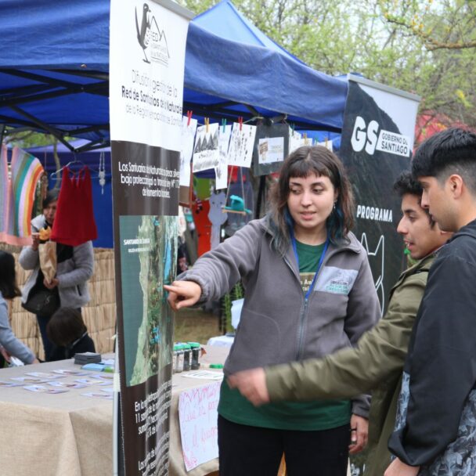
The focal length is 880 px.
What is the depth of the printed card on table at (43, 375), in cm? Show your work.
Opposite edges: (25, 374), (61, 375)
Real size: about 16.8 cm
Size in the image = sqrt((61 - 25)^2 + (375 - 374)^2) = 36 px
Distance from the camera = focal length * real size / size in the image = 880 * 16.8 / 36 = 410.7 cm
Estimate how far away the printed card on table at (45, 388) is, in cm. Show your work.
Opposite edges: (24, 386), (68, 391)
Real size: about 18.8 cm
Size in the image = sqrt((68 - 24)^2 + (391 - 386)^2) = 44 px
Distance from the camera = focal length * real size / size in the image = 880 * 18.8 / 44 = 376.0 cm
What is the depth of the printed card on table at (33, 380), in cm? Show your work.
Opposite edges: (12, 379), (48, 382)
Real size: about 16.3 cm
Size in the image = sqrt((48 - 12)^2 + (382 - 379)^2) = 36 px
Distance from the camera = focal length * real size / size in the image = 880 * 16.3 / 36 = 398.4 cm
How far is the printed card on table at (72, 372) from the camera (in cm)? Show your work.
Opposite edges: (53, 371), (87, 373)
Real size: about 16.2 cm
Size in the image = sqrt((87 - 53)^2 + (373 - 371)^2) = 34 px
Distance from the camera = focal length * real size / size in the image = 880 * 16.2 / 34 = 419.3 cm
